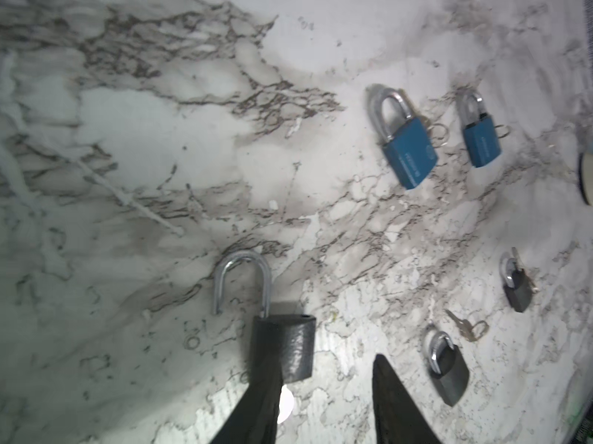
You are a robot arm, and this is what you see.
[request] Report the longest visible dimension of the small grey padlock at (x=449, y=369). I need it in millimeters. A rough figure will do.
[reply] Maybe 51 mm.
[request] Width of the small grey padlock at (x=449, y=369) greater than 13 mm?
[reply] Yes
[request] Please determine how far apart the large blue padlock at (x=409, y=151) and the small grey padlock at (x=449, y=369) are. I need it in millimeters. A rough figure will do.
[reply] Roughly 152 mm.
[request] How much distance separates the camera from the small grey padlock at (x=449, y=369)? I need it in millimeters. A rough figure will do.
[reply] Roughly 186 mm.
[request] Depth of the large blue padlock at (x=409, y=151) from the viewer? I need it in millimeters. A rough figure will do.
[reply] Its depth is about 167 mm.
